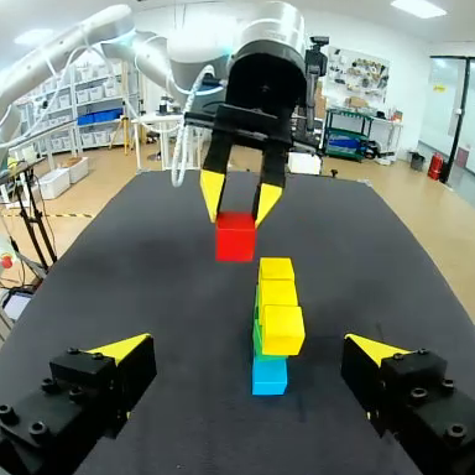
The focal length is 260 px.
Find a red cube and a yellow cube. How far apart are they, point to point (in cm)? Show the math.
Red cube: at (234, 225), depth ≈ 20.4 cm
Yellow cube: at (281, 320), depth ≈ 19.7 cm
Gap in the image plane ≈ 8.2 cm
Depth gap = 20.4 - 19.7 = 0.7 cm
Total distance = √(gap in the image plane² + depth gap²) = √(8.2² + 0.7²) = 8.2 cm
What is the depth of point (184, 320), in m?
0.295
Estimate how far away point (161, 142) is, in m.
2.682
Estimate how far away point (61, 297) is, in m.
0.294
